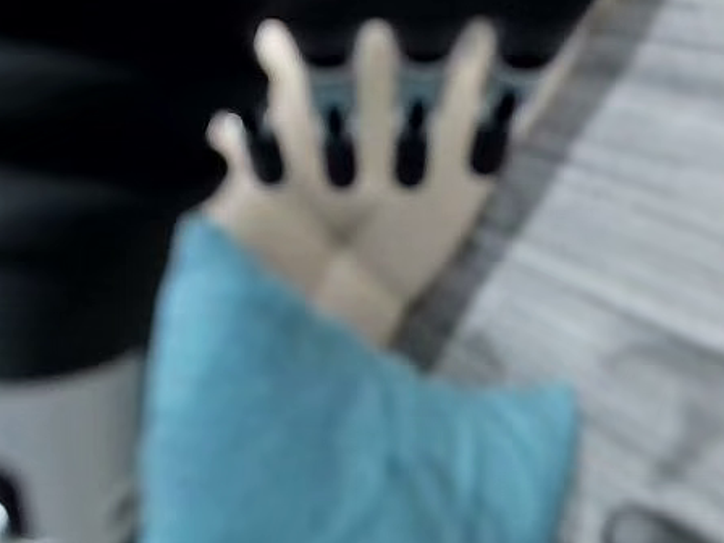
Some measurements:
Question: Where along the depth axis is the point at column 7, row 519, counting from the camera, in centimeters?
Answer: approx. 9.5 centimeters

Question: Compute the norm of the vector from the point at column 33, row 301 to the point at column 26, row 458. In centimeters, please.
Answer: approx. 3.2 centimeters

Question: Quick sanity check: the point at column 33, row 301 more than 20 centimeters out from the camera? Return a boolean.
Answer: false

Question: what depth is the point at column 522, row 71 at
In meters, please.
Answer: approx. 0.103 meters

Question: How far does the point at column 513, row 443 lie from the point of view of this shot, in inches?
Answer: approx. 15.3 inches

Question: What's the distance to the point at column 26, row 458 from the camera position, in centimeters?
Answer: approx. 8.9 centimeters

